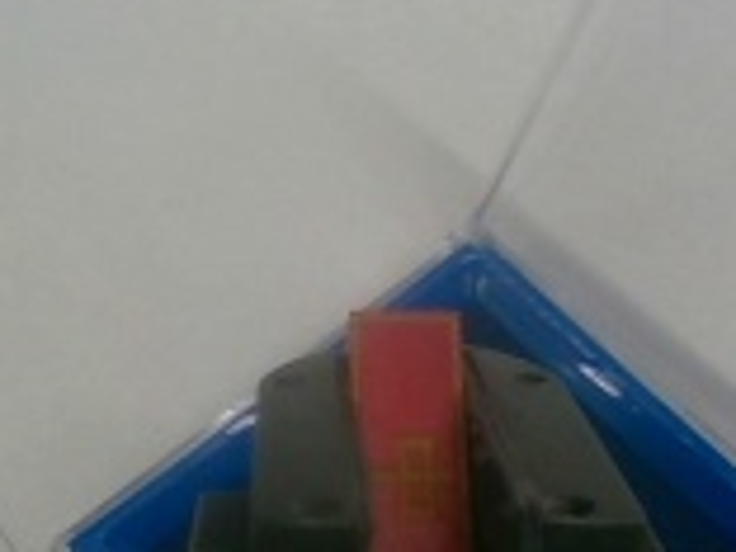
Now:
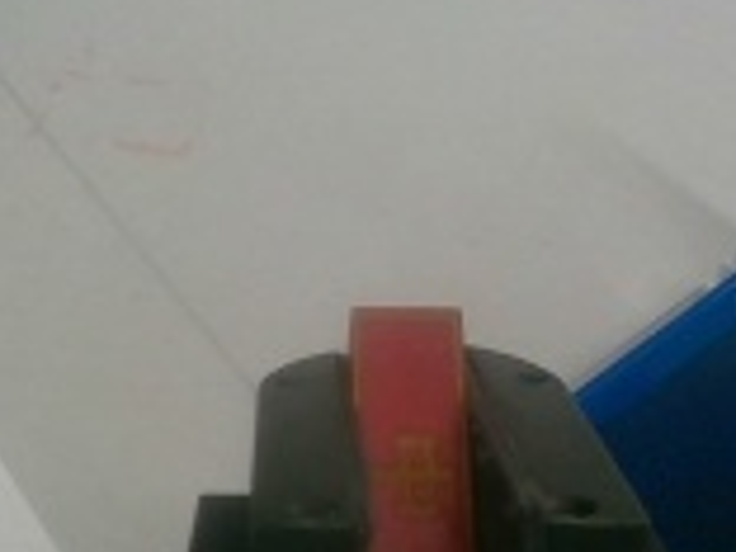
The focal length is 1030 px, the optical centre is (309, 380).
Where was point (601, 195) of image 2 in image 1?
[335, 148]
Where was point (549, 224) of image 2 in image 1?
[272, 183]
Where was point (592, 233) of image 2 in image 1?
[321, 194]
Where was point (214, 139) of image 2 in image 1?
out of view
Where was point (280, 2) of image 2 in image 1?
out of view
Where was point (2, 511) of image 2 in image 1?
out of view
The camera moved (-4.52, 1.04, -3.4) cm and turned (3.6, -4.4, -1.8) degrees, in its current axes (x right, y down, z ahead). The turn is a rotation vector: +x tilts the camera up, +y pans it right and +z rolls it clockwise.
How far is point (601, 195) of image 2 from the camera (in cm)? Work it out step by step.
Match in image 1: (335, 148)
Lens distortion: small
Corrected for the turn = (335, 148) rotated by (-3.6, 4.4, 1.8) degrees = (420, 216)
Shift in x = 420 - 601 = -181 px
Pixels from centre = 420 - 309 = 111 px
Depth = (focal length * move right - pixels from centre * move ahead) / shift = (1030 * (-4.52) - 111 * (-3.4)) / (-181) = (-4655.6 - (-377.4)) / (-181) = -4278.2 / (-181) = 23.6 cm
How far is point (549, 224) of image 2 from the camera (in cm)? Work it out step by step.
Match in image 1: (272, 183)
Lens distortion: small
Corrected for the turn = (272, 183) rotated by (-3.6, 4.4, 1.8) degrees = (356, 250)
Shift in x = 356 - 549 = -193 px
Pixels from centre = 356 - 309 = 47 px
Depth = (focal length * move right - pixels from centre * move ahead) / shift = (1030 * (-4.52) - 47 * (-3.4)) / (-193) = (-4655.6 - (-159.8)) / (-193) = -4495.8 / (-193) = 23.3 cm
